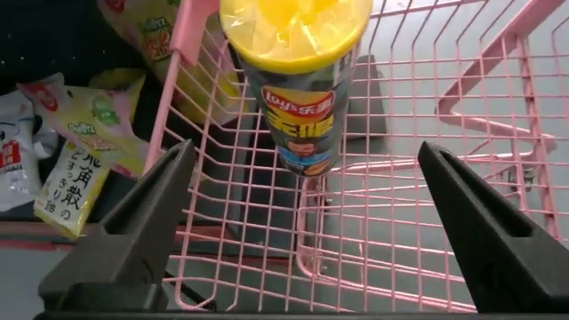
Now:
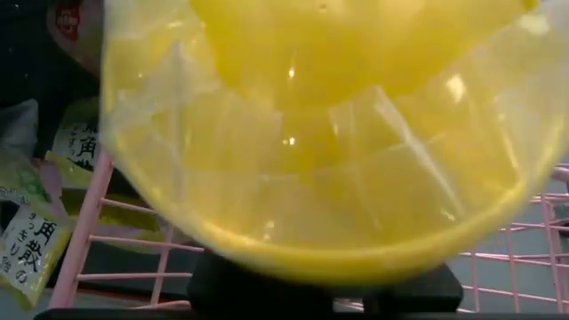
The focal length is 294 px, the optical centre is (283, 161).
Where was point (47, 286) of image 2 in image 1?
[87, 221]
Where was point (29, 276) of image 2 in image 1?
[72, 213]
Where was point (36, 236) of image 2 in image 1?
[75, 183]
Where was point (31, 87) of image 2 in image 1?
[61, 62]
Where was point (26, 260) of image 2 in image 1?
[68, 202]
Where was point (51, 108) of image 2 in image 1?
[75, 82]
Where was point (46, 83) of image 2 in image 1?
[75, 58]
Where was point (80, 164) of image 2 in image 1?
hidden
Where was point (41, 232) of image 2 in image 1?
[79, 179]
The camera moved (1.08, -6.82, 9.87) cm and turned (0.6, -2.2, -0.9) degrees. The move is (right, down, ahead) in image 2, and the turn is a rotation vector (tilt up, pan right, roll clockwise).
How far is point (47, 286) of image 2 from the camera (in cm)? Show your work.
In image 1: (87, 221)
Lens distortion: small
With the camera's turn undone = (87, 221) rotated by (-0.6, 2.2, 0.9) degrees = (102, 220)
Parallax in y = 220 - 286 = -66 px
Pixels from centre = 220 - 161 = 59 px
Depth = (focal length * move down - pixels from centre * move ahead) / parallax = (294 * (-6.82) - 59 * 9.87) / (-66) = (-2005.08 - 582.33) / (-66) = -2587.41 / (-66) = 39.2 cm
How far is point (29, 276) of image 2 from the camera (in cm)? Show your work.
In image 1: (72, 213)
Lens distortion: small
With the camera's turn undone = (72, 213) rotated by (-0.6, 2.2, 0.9) degrees = (88, 212)
Parallax in y = 212 - 276 = -64 px
Pixels from centre = 212 - 161 = 51 px
Depth = (focal length * move down - pixels from centre * move ahead) / parallax = (294 * (-6.82) - 51 * 9.87) / (-64) = (-2005.08 - 503.37) / (-64) = -2508.45 / (-64) = 39.2 cm
